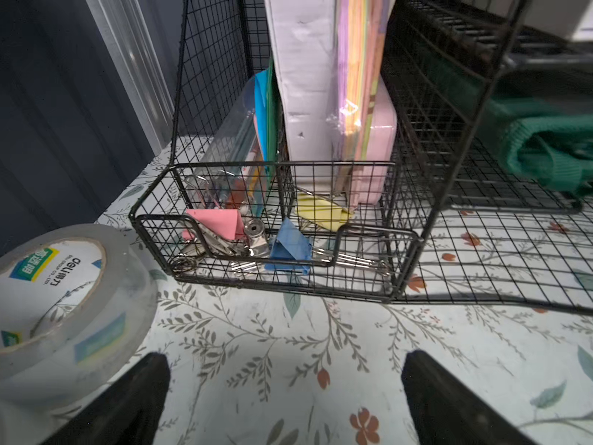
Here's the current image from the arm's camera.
Input: Give me the depth of the spot at (162, 366). Report lengths in m. Answer in a sentence.
Output: From the viewpoint of this photo, the spot at (162, 366) is 0.090 m away.
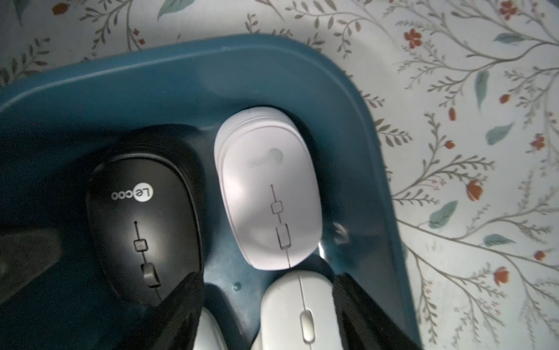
Input: Give me the depth of the pale white oval plastic mouse @ (300, 316). Report lengths in m. Answer in a sentence.
Output: From the viewpoint of this photo, the pale white oval plastic mouse @ (300, 316) is 0.124 m away.
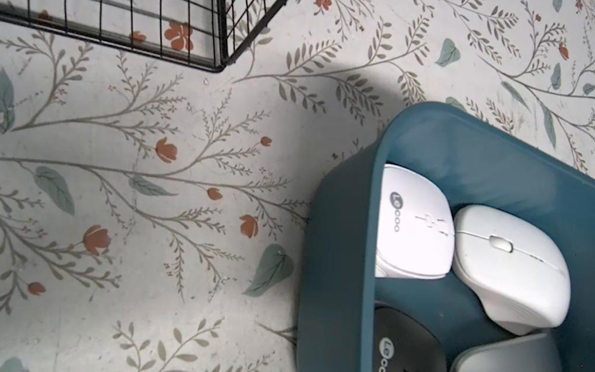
Input: Give me the depth of the branded white mouse @ (413, 225). Report lengths in m. Answer in a sentence.
Output: From the viewpoint of this photo, the branded white mouse @ (413, 225) is 0.225 m away.
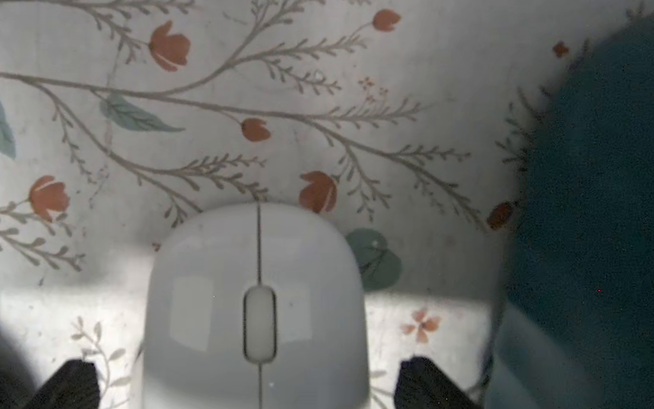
Input: Give me the depth of the spot at (457, 221). Report lengths in m. Answer in a sentence.
Output: From the viewpoint of this photo, the spot at (457, 221) is 0.126 m away.
